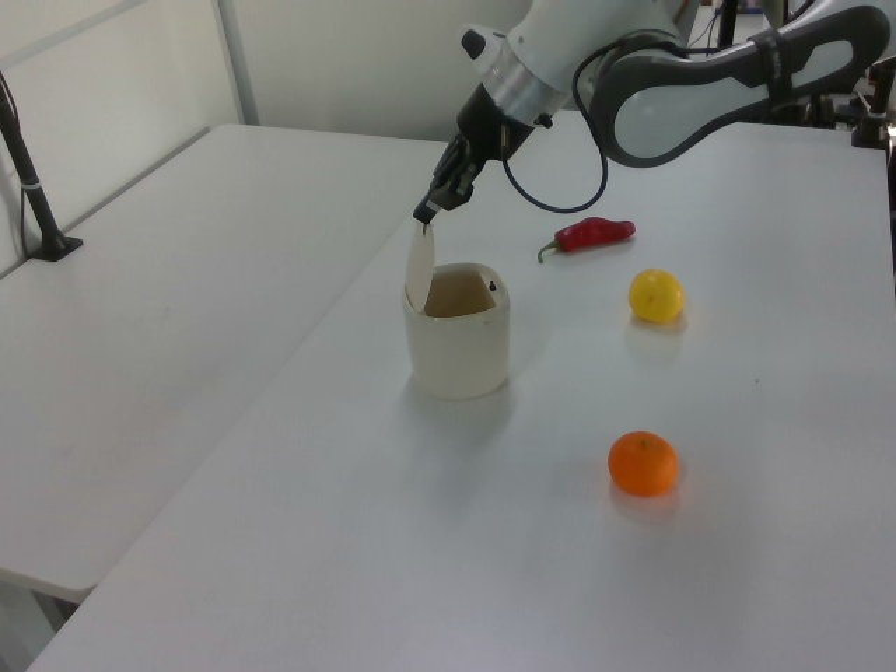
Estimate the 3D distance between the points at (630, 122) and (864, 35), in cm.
20.4
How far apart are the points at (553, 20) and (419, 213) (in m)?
0.274
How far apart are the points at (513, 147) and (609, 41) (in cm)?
14.7
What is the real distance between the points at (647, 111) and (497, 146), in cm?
18.8
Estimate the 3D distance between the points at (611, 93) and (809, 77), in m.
0.170
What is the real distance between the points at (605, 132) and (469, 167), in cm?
17.7
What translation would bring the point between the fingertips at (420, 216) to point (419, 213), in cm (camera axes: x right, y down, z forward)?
-0.1, -0.1, -1.6
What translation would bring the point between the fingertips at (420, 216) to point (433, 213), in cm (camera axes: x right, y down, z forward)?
1.5, 0.0, -2.1
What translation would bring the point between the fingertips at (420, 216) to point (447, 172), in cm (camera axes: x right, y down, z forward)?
3.1, -3.9, -6.2
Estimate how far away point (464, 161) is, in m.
0.906
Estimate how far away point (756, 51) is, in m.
0.730
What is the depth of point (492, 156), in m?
0.900
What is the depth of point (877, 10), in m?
0.718
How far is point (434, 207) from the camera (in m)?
0.976
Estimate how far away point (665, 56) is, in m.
0.771
